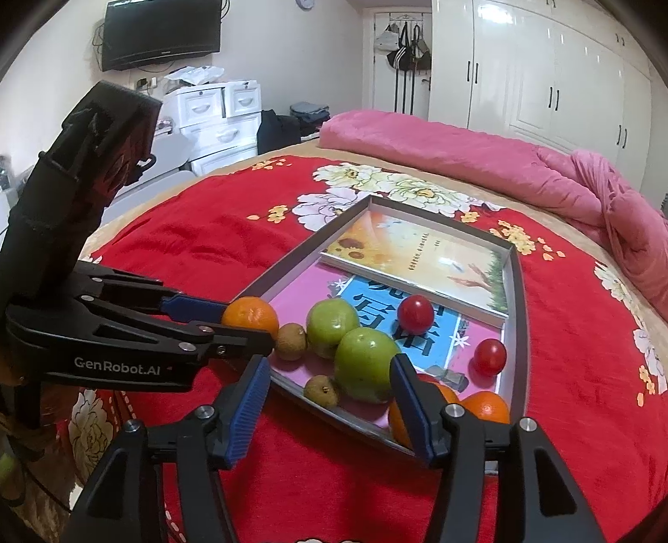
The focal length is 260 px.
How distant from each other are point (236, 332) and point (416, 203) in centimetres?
37.0

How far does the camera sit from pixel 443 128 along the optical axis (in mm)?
721

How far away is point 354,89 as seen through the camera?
266.9cm

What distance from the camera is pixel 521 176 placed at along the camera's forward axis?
1.714 ft

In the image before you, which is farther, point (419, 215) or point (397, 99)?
point (397, 99)

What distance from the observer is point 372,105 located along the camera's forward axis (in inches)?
114.64

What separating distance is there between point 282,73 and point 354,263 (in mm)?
2299

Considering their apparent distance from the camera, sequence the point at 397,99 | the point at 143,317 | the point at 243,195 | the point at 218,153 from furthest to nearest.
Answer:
the point at 397,99 > the point at 218,153 > the point at 243,195 > the point at 143,317

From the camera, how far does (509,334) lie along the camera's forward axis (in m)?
0.200

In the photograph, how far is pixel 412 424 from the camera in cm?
7.6

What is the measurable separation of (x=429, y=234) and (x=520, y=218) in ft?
0.758

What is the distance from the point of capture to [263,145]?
1.456m

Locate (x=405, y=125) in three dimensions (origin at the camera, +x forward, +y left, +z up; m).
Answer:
(0.723, -0.224, 0.468)

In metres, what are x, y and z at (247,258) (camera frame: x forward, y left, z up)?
(0.300, 0.102, 0.016)

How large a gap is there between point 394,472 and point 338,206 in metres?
0.350

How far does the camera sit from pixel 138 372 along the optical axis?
6.5 centimetres

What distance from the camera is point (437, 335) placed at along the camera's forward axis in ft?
0.678

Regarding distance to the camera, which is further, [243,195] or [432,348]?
[243,195]

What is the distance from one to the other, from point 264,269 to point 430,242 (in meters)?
0.203

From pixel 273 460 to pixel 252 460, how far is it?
0.013 meters

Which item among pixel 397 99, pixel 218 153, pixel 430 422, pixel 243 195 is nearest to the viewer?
pixel 430 422

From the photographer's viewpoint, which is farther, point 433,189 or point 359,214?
point 433,189

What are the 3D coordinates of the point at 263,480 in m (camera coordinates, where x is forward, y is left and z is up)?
(0.116, 0.043, -0.124)
